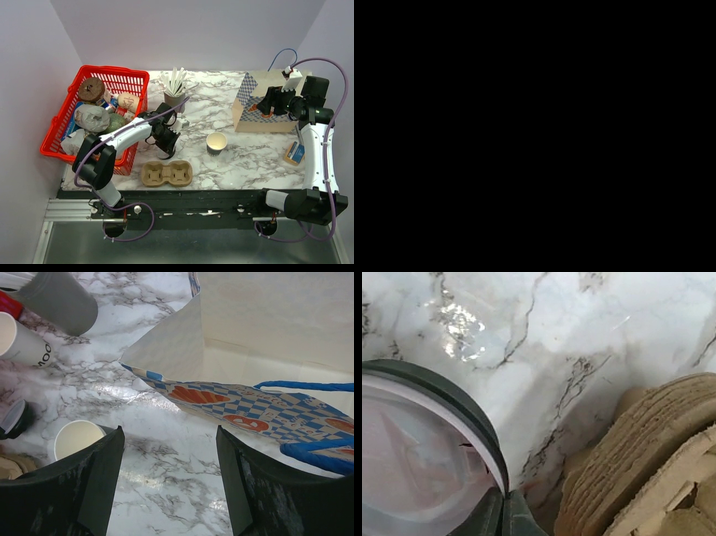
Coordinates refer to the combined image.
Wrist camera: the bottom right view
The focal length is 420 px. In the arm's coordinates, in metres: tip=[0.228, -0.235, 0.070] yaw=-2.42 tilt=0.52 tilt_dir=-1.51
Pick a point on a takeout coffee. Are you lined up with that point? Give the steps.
Takeout coffee: pixel (375, 467)
Going straight down, the gripper lands at: (490, 474)
Error right in the picture ≈ -0.043 m
Error up in the picture ≈ 0.000 m
Picture right, in the arm's axes = (cos(yaw), sin(yaw)) = (cos(-2.42), sin(-2.42)) = (-0.751, -0.661)
Picture up, in the arm's axes = (-sin(yaw), cos(yaw)) = (0.661, -0.751)
Move = error right × picture right + error up × picture up = -0.043 × (-0.751, -0.661) + 0.000 × (0.661, -0.751) = (0.032, 0.028) m
New position = tip + move = (0.228, -0.235) + (0.032, 0.028) = (0.260, -0.207) m
Length of the move = √(0.032² + 0.028²) = 0.043 m
Lined up (within 0.02 m)? 0.043 ≥ 0.02, so no
